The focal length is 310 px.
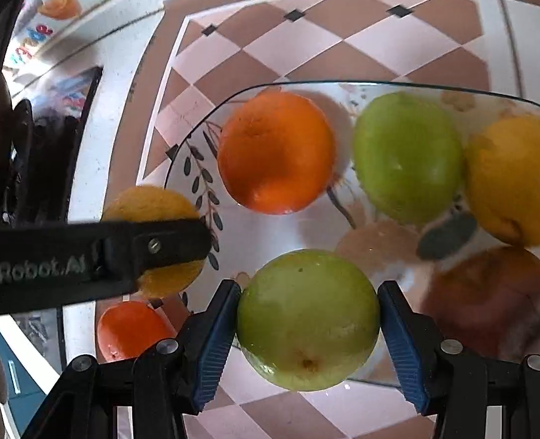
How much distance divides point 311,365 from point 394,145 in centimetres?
8.9

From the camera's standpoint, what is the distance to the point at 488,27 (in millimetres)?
141

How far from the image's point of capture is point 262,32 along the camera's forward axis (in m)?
0.215

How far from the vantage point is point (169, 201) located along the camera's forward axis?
14.1 cm

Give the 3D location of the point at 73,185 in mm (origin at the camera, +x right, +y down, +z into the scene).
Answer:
(-234, -37, 306)

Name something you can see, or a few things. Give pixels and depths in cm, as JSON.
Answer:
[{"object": "smooth green apple", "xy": [307, 318], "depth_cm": 8.8}]

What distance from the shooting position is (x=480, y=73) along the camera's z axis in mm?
145

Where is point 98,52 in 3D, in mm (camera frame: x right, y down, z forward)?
(-246, -224, 329)

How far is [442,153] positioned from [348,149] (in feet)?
0.220

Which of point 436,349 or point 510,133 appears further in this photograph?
point 510,133

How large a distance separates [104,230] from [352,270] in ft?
0.257

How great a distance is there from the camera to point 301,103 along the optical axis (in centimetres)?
13.9

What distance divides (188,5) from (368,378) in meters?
0.358

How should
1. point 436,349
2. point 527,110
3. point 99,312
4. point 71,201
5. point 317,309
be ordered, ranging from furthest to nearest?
point 71,201, point 99,312, point 527,110, point 317,309, point 436,349

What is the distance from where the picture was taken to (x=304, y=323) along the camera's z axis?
88mm

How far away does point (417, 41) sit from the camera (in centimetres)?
16.4

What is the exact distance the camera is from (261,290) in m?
0.100

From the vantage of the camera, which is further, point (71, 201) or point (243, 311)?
point (71, 201)
